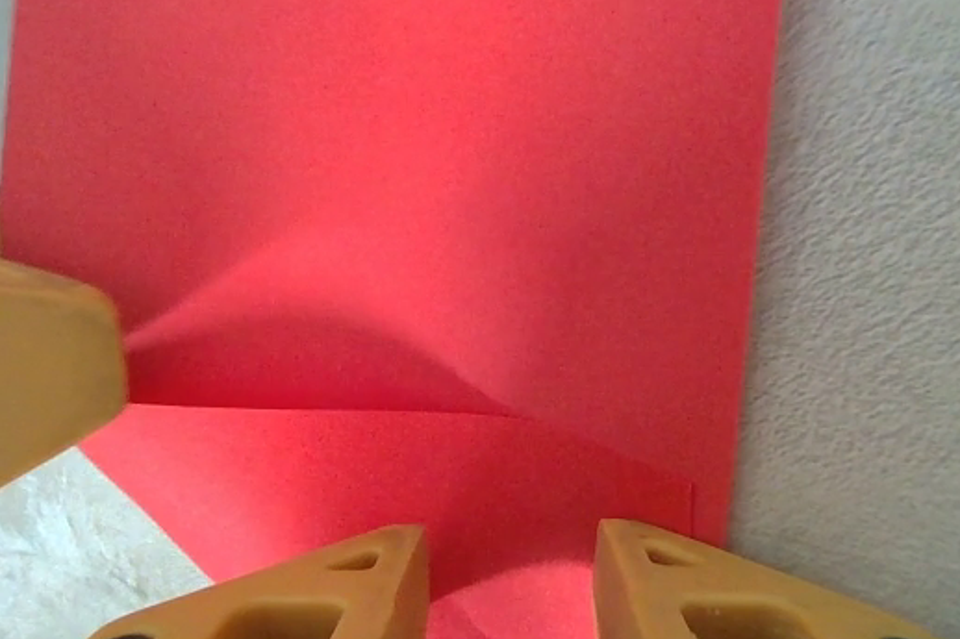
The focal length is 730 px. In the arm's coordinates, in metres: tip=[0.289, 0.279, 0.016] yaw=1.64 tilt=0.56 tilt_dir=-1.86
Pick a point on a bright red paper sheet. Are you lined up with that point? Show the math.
Bright red paper sheet: at (393, 134)
Going straight down, the gripper lands at: (531, 538)
Offset right in the image ~ -0.018 m
Offset up in the image ~ 0.052 m
Image right, in the arm's axes = (cos(yaw), sin(yaw)) = (cos(1.64), sin(1.64)) = (-0.069, 0.998)
Image up, in the arm's axes = (-sin(yaw), cos(yaw)) = (-0.998, -0.069)
Move = offset right * image right + offset up * image up = -0.018 * (-0.069, 0.998) + 0.052 * (-0.998, -0.069) = (-0.051, -0.022) m
New position = tip + move = (0.289, 0.279) + (-0.051, -0.022) = (0.238, 0.257) m
Length of the move = sqrt((-0.051)**2 + (-0.022)**2) = 0.056 m
Lined up (within 0.02 m)? 0.056 >= 0.02, so no
